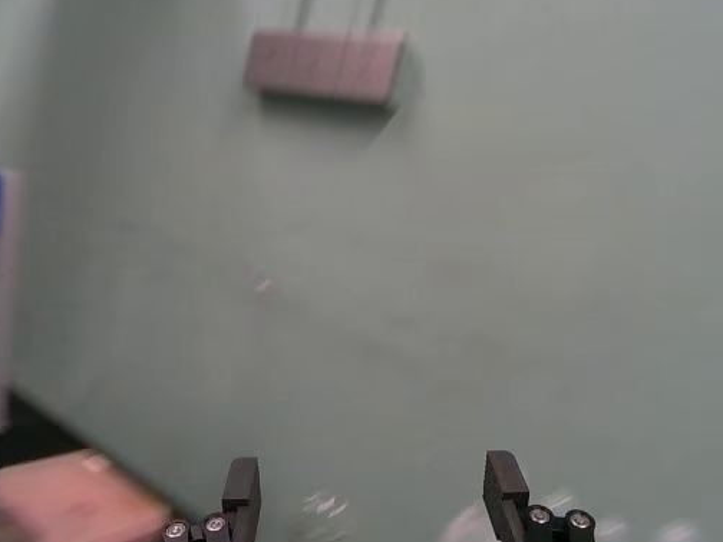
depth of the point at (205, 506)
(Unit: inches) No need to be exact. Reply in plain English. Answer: In this image, the depth of the point at (205, 506) is roughly 35 inches.
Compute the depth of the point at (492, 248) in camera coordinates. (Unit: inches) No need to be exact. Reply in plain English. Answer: From the lens, the point at (492, 248) is about 28 inches away.
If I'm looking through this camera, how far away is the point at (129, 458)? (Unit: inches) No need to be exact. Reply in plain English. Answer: The point at (129, 458) is at a depth of 39 inches.
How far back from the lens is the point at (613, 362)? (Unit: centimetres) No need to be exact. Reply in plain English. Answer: From the lens, the point at (613, 362) is about 63 centimetres away.
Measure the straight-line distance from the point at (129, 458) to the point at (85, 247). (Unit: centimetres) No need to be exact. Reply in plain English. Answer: The estimated distance from the point at (85, 247) to the point at (129, 458) is 42 centimetres.
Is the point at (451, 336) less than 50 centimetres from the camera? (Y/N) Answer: N
